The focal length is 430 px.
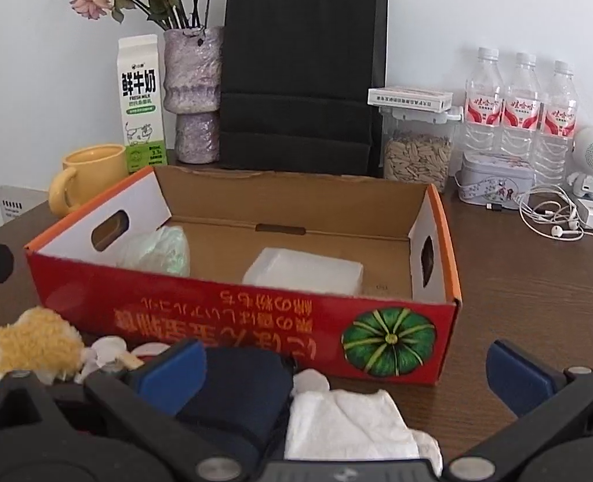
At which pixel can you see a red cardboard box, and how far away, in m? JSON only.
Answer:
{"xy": [242, 321], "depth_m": 0.276}

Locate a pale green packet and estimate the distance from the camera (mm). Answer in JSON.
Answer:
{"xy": [160, 248], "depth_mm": 345}

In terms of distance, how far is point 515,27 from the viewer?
0.566 metres

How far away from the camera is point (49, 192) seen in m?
0.482

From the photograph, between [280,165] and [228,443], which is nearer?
[228,443]

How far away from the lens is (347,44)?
573 mm

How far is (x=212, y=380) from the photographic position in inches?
9.16

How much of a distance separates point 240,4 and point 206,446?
68.4 centimetres

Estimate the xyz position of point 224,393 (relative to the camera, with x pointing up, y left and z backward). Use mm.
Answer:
(-82, 40, -221)

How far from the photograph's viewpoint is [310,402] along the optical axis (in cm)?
23.0

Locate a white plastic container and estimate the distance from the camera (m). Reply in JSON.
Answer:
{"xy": [305, 270], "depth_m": 0.329}

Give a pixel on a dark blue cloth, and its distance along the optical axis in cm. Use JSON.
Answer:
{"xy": [242, 393], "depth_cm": 22.1}

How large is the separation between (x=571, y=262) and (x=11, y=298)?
0.610 metres

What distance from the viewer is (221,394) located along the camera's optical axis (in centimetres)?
22.2

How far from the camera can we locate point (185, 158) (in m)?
0.755

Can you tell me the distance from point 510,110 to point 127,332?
59.8 centimetres

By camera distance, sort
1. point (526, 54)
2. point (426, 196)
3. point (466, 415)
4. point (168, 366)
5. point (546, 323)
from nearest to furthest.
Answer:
point (168, 366)
point (466, 415)
point (546, 323)
point (426, 196)
point (526, 54)

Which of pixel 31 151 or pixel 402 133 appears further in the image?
pixel 31 151

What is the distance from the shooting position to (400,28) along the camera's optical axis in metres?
0.636

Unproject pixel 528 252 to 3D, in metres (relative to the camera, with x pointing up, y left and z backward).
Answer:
(-0.013, -0.267, -0.447)

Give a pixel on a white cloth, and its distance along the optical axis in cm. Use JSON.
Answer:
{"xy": [352, 422], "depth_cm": 21.6}

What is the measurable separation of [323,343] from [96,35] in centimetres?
91.8
